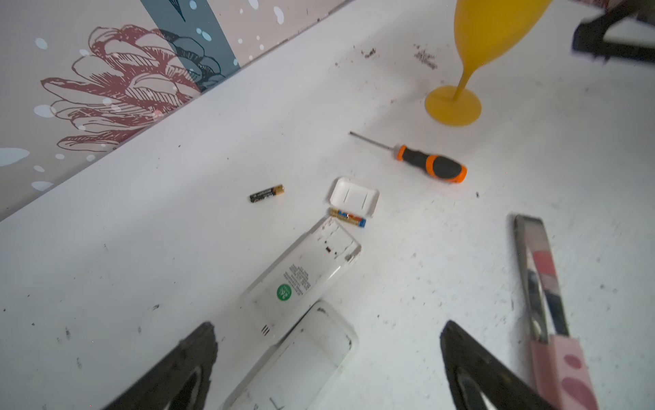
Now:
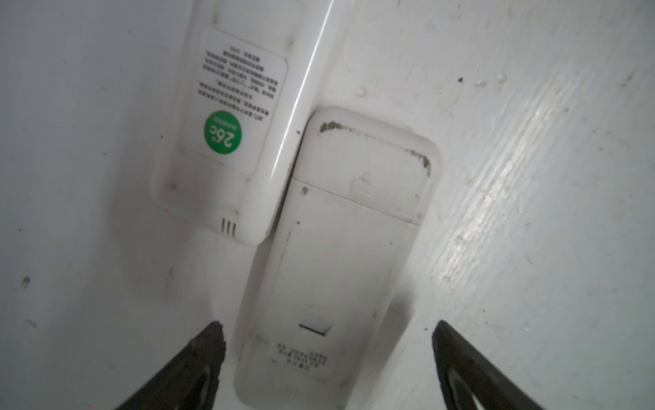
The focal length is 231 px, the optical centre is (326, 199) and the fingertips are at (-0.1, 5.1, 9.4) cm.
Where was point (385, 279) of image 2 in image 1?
[316, 392]
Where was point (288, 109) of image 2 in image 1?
[310, 296]
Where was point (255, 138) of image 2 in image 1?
[294, 300]
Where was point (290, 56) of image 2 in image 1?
[318, 280]
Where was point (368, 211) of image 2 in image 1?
[322, 353]
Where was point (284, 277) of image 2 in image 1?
[276, 367]
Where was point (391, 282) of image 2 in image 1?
[319, 394]
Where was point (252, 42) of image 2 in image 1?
[308, 269]
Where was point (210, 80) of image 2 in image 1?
[289, 273]
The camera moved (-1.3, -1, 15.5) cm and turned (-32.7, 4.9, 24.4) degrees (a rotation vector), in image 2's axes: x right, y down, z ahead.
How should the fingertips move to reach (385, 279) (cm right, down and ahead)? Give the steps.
Match in image 1: (316, 392)
Lens distortion: small, but non-square pixels can throw off triangulation
Depth ≈ 9.4 cm
Right of the camera ≈ 2.4 cm
Down from the camera ≈ 3.0 cm
Offset = (right, down, depth) - fingertips = (2.4, 3.0, 9.4) - (-0.1, 5.1, 9.4) = (2.5, -2.1, 0.0) cm
Between the fingers? no
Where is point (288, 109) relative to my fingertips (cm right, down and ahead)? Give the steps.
Match in image 1: (310, 296)
Lens distortion: small, but non-square pixels can throw off triangulation
Depth ≈ 8.5 cm
Right of the camera ≈ -1.4 cm
Down from the camera ≈ -3.1 cm
Offset = (right, down, depth) - fingertips = (-1.4, -3.1, 8.5) - (-0.1, 5.1, 9.4) = (-1.3, -8.2, -0.9) cm
Between the fingers? no
